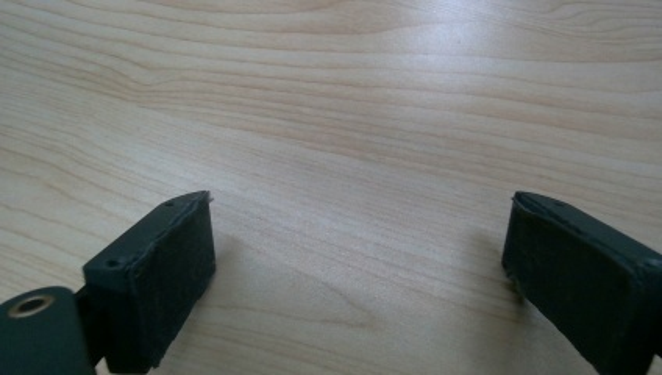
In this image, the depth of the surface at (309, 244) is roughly 10.4 cm.
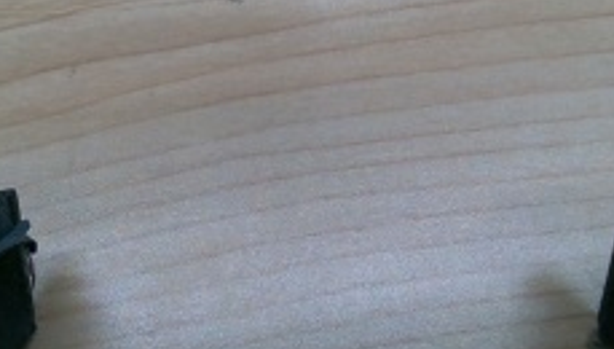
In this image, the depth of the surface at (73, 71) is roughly 11.9 cm.
